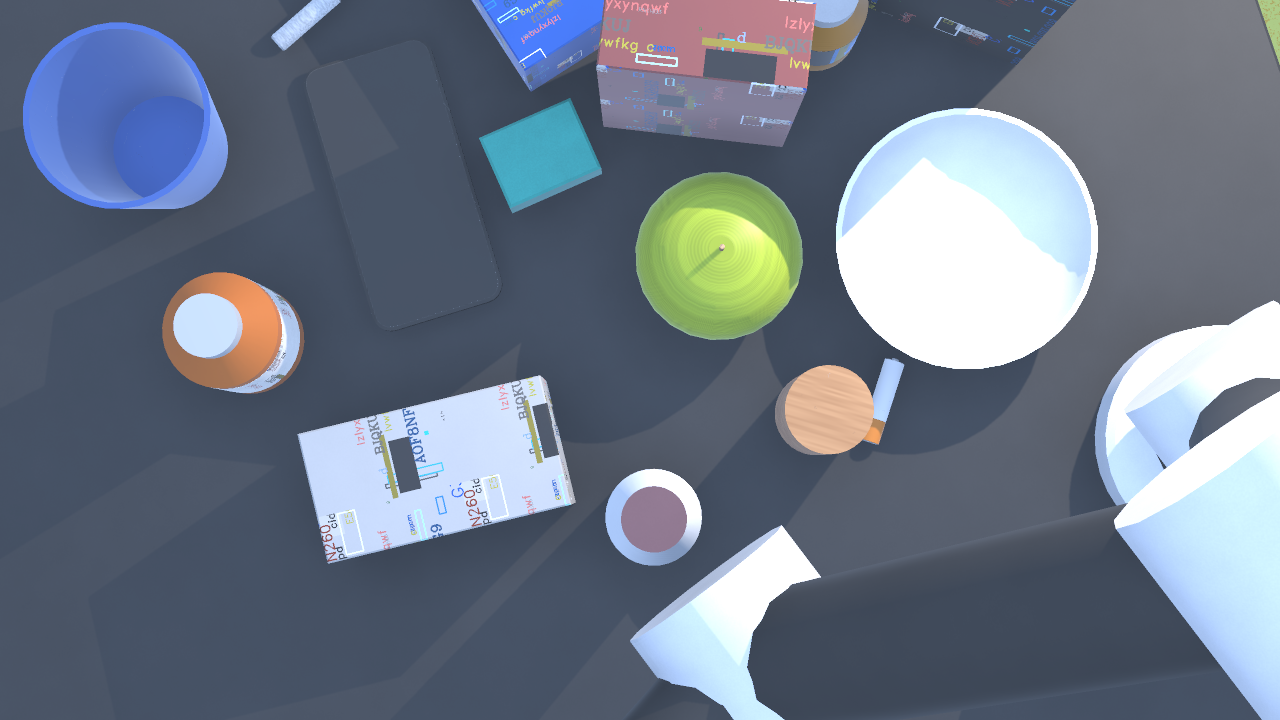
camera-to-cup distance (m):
1.15
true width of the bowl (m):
0.13
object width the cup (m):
0.09
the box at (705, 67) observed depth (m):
0.98
